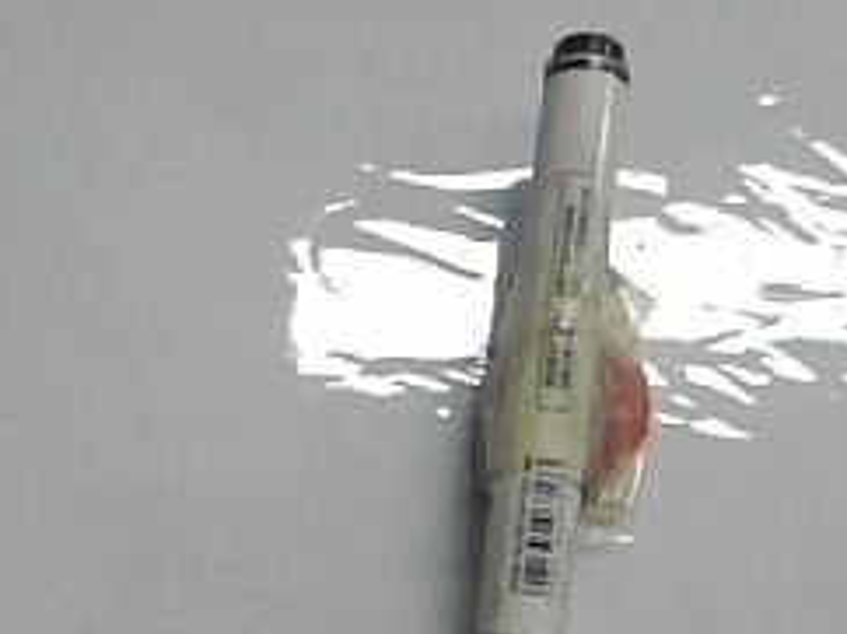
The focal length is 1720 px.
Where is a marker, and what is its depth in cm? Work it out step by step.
Location: (547, 338)
Edge pixels: (485, 412), (600, 423)
Size in the image = √((600 − 485)² + (423 − 412)²) = 116 px
Actual size ≈ 1.9 cm
Depth = focal length × actual size ÷ size in the image = 1720 × 1.9 ÷ 116 = 28.2 cm
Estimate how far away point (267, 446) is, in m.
0.314
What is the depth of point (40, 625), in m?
0.303
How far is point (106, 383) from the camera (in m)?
0.317
